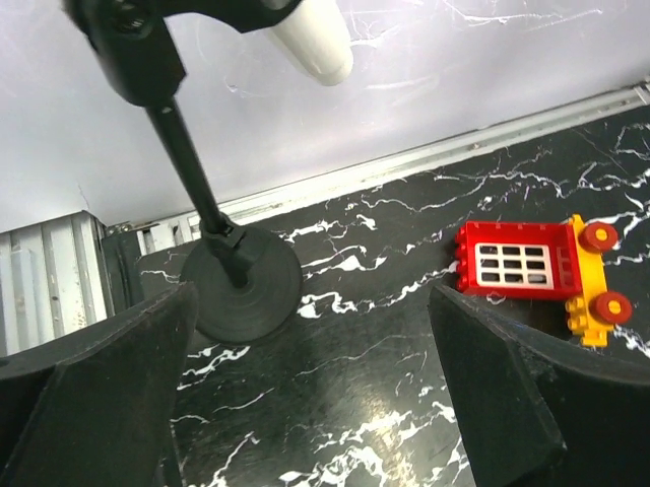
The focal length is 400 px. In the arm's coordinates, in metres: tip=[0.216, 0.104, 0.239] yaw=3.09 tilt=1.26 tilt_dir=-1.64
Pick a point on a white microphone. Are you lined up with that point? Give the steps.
White microphone: at (315, 32)
Spot straight below the gripper: (299, 361)
Offset right in the image: about -0.001 m
Offset up in the image: about 0.103 m
Image right, in the arm's axes = (cos(yaw), sin(yaw)) = (cos(3.09), sin(3.09)) = (-0.999, 0.052)
Image up, in the arm's axes = (-sin(yaw), cos(yaw)) = (-0.052, -0.999)
Move = offset right * image right + offset up * image up = -0.001 * (-0.999, 0.052) + 0.103 * (-0.052, -0.999) = (-0.004, -0.103) m
Target = tip + move = (0.216, 0.104) + (-0.004, -0.103) = (0.212, 0.001) m
Distance to move = sqrt((-0.004)^2 + (-0.103)^2) = 0.103 m
Lined up (within 0.02 m)? 0.103 >= 0.02, so no
